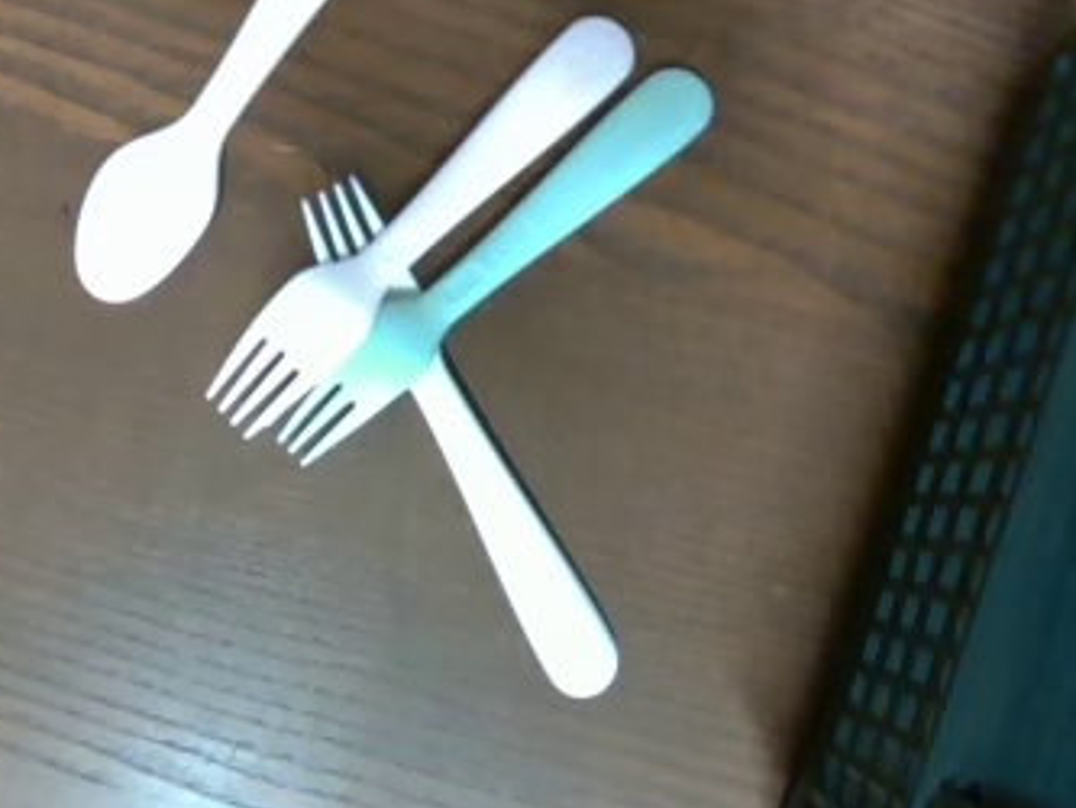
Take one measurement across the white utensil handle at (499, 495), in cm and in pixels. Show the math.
Actual span ~ 10.7 cm
Endpoints: (434, 364), (598, 693)
Span in the image = sqrt((598 - 434)**2 + (693 - 364)**2) = 368 px
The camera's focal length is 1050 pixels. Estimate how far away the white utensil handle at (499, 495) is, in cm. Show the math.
Distance = focal length * actual span / span in the image = 1050 * 10.7 / 368 = 30.5 cm
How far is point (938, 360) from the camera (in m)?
0.31
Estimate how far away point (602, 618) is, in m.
0.31
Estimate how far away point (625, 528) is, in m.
0.31
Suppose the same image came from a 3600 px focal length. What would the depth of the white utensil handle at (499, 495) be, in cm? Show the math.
Distance = focal length * actual span / span in the image = 3600 * 10.7 / 368 = 104.7 cm
